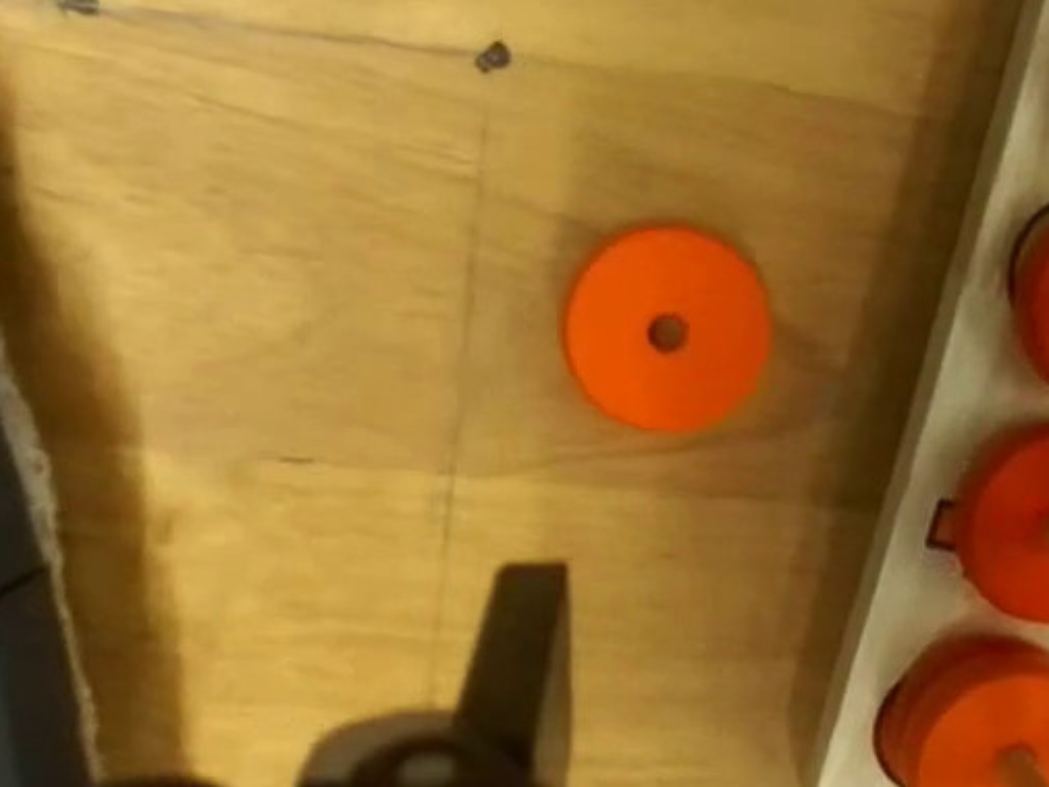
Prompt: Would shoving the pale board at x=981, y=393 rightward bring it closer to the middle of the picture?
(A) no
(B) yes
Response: (A)

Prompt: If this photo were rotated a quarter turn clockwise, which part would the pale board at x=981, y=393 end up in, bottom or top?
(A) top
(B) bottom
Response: (B)

